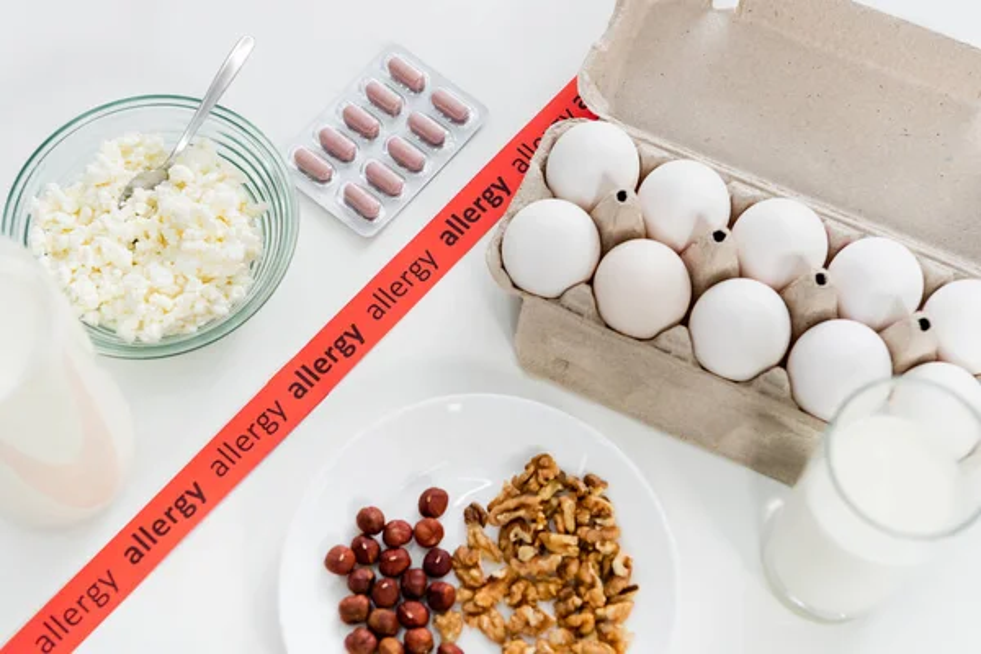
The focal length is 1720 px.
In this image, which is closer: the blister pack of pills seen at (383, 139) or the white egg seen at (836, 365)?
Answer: the white egg
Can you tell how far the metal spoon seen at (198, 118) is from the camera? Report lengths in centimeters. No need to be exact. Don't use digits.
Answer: eighty-three centimetres
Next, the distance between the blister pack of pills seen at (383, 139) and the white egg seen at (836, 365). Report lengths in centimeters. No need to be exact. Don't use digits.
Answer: twenty-seven centimetres
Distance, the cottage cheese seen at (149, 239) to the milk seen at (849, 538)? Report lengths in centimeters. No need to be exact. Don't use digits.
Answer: thirty-five centimetres
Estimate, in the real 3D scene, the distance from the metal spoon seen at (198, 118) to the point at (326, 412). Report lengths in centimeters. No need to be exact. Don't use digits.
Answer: fifteen centimetres
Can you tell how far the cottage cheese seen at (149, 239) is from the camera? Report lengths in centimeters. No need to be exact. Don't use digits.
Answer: eighty-one centimetres
